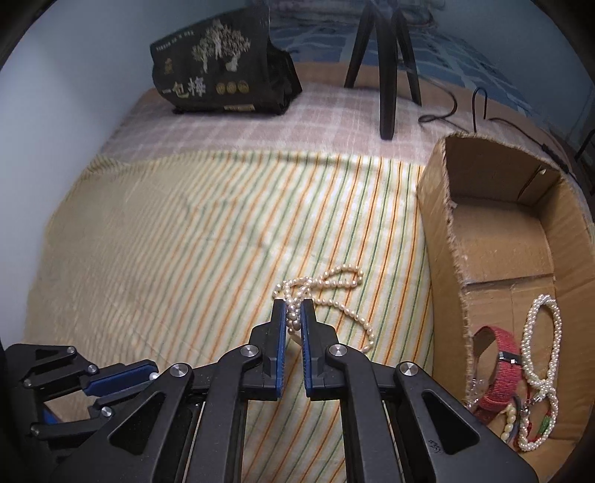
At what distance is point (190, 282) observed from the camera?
0.17 m

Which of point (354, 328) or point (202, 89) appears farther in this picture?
point (202, 89)

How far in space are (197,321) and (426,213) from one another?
183 millimetres

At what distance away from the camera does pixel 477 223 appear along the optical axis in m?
0.14

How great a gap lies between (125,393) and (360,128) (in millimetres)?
306

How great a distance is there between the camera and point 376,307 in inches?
5.50

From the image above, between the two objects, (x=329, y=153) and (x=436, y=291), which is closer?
(x=436, y=291)

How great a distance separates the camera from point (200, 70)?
22.1 centimetres

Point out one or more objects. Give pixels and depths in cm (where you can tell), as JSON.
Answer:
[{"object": "cream pearl-strand necklace", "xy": [335, 282]}, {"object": "brown cardboard box", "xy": [439, 208], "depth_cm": 10.7}]

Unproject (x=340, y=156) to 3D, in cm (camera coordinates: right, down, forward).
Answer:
(4.3, -8.2, 19.2)

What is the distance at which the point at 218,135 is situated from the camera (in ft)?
0.81

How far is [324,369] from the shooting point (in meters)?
0.07

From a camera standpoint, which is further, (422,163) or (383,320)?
(422,163)

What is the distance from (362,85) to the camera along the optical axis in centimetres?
26.5

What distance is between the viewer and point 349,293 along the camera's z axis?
0.15m

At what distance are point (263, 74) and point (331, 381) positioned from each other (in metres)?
0.28

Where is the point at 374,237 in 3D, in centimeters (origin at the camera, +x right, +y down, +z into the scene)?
(5.9, -0.7, 16.0)

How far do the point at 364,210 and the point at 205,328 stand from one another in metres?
0.15
